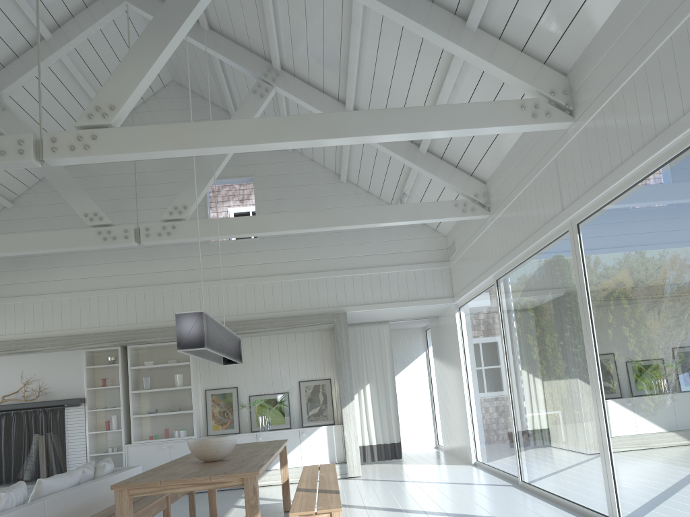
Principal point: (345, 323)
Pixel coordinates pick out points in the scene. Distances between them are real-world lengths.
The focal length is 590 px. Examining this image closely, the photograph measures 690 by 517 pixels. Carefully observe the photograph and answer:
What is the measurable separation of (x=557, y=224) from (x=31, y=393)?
7500 mm

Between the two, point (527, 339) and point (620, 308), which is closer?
point (620, 308)

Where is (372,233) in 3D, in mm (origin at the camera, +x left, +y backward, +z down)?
(-429, -9106, -1376)

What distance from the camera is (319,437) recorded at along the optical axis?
345 inches

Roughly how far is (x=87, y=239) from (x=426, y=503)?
4.67 meters

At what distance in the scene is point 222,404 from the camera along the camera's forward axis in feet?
29.6

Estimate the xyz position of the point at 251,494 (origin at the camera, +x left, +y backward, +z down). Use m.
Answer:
(0.58, -3.66, 1.05)

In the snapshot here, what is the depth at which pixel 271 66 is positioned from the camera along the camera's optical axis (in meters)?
6.95

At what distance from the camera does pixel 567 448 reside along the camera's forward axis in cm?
526

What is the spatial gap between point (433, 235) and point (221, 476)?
6.31 m

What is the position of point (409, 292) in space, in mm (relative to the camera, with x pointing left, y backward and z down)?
(-976, -9013, -473)

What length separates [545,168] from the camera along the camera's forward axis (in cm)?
515

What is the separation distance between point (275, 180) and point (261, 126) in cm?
481

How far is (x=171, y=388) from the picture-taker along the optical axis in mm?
8763

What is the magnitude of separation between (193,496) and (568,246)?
14.6ft

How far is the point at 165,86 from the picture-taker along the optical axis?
9290 mm

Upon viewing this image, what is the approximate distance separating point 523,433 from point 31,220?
7.63 m

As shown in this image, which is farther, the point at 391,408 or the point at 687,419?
the point at 391,408

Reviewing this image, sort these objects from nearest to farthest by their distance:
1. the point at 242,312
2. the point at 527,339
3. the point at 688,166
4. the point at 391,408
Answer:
the point at 688,166 < the point at 527,339 < the point at 242,312 < the point at 391,408

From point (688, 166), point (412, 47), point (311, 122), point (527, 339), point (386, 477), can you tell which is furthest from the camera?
point (386, 477)

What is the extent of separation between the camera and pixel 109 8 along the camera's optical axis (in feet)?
22.9

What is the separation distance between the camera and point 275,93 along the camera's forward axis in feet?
23.1

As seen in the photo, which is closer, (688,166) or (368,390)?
(688,166)
